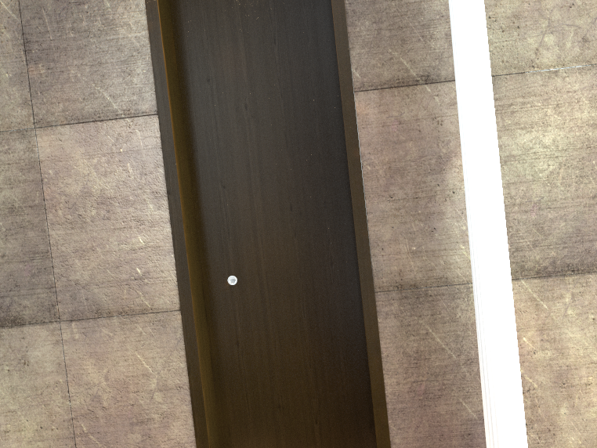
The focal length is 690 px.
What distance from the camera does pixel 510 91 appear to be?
132 inches

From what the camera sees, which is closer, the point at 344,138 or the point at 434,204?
the point at 434,204

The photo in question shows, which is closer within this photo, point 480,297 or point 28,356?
point 480,297

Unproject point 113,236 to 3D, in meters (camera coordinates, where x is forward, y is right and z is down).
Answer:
(3.58, -0.95, 0.06)

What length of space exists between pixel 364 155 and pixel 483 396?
1.28 meters

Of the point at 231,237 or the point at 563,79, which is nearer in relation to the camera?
the point at 563,79

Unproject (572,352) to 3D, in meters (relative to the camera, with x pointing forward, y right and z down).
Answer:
(3.42, 1.36, 0.63)

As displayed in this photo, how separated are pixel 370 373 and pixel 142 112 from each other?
1.75m

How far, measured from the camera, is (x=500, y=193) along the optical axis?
3.13m

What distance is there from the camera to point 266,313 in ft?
12.4

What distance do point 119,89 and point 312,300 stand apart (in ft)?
4.87

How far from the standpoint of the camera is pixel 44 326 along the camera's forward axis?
3.65 meters

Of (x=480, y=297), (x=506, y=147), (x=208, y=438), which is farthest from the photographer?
(x=208, y=438)

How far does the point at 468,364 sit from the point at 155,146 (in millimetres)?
1918

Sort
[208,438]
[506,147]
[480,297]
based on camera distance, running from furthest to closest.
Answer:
[208,438] → [506,147] → [480,297]

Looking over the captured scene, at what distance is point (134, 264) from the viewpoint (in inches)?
141

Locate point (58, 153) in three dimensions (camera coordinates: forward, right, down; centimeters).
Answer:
(357, -122, -36)

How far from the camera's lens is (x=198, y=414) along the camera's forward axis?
3.61 meters

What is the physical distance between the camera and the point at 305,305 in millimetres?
3761

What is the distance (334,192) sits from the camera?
3696 mm

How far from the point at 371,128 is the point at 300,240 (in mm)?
735

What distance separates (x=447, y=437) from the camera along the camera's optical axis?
3512mm

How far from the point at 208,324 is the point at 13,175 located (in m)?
1.28
